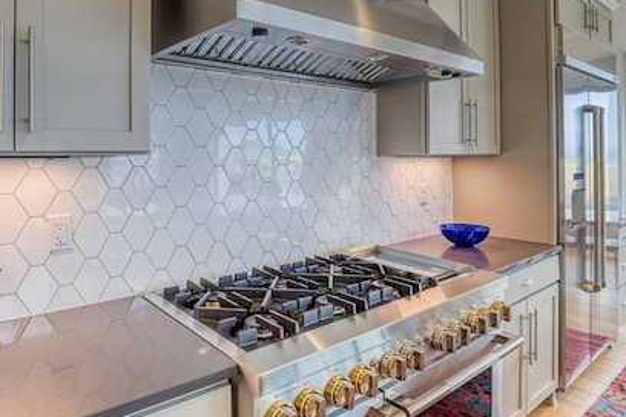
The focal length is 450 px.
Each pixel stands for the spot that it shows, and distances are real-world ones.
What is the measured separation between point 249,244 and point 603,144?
2306mm

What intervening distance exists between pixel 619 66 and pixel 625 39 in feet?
2.60

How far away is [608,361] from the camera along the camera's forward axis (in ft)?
11.0

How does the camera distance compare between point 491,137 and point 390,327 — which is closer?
point 390,327

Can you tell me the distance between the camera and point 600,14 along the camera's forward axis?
9.78ft

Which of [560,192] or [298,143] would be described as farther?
[560,192]

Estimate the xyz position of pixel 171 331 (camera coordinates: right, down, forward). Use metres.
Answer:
(-0.40, 0.34, 1.29)

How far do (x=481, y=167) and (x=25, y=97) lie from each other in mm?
2464

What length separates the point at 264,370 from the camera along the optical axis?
1072mm

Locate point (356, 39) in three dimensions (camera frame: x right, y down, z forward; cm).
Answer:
(13, -53, 136)

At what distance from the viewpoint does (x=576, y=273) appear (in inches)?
106

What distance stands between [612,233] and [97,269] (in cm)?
308

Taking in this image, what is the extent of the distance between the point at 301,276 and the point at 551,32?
1898mm

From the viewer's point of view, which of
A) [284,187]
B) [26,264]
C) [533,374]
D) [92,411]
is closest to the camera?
[92,411]

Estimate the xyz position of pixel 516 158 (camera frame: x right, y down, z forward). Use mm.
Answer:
(1145, -295, 2625)

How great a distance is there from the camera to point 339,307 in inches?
56.8

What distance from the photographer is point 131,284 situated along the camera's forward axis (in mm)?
1570

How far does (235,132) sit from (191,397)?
1.06m

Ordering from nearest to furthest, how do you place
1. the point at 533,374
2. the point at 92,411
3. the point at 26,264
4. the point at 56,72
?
the point at 92,411, the point at 56,72, the point at 26,264, the point at 533,374

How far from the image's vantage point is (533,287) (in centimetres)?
233

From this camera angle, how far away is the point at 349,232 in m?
2.31

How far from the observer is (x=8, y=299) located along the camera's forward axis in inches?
52.4

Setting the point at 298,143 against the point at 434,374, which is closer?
the point at 434,374
